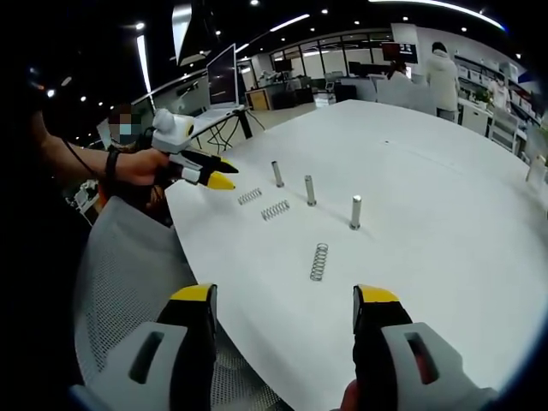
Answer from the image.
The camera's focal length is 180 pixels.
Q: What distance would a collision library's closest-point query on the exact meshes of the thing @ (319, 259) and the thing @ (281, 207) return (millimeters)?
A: 102
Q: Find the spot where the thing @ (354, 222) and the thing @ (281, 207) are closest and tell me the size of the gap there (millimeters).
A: 119
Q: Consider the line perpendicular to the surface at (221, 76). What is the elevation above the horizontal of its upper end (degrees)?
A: 12
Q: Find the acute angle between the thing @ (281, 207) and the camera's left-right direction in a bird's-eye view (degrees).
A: 24
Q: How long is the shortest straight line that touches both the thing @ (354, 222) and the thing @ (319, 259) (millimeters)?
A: 49
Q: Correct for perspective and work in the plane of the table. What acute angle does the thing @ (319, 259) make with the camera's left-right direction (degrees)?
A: 70
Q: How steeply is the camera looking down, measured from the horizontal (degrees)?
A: 39
